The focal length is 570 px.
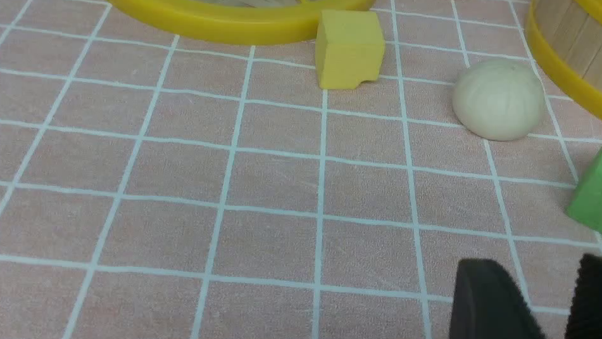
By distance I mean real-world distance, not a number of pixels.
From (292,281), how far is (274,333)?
27 mm

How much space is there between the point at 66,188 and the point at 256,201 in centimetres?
9.0

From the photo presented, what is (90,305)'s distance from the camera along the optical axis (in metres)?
0.24

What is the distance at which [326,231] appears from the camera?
27.9cm

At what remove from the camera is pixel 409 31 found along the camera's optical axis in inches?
16.02

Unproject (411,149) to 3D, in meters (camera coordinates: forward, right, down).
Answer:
(0.326, 0.064, -0.012)

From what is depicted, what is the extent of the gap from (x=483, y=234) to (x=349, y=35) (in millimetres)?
137

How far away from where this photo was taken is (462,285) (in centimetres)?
10.7

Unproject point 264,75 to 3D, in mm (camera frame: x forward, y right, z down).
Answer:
(355, -23, -58)

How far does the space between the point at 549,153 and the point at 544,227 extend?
0.198 feet

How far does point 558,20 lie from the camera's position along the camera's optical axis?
376 mm

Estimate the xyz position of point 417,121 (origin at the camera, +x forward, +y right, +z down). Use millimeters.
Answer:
(342, 70, -29)

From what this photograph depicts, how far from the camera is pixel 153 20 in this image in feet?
1.22

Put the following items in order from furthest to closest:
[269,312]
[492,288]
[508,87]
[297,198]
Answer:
1. [508,87]
2. [297,198]
3. [269,312]
4. [492,288]

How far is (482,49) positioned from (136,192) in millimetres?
261

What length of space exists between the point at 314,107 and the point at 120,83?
0.11 meters

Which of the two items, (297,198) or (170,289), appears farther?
(297,198)

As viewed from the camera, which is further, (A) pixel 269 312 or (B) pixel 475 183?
(B) pixel 475 183

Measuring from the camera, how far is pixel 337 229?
0.921ft

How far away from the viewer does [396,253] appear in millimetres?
275

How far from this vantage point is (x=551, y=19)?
38.4 centimetres

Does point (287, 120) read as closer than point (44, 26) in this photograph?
Yes

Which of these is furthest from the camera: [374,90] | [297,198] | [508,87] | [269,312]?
[374,90]
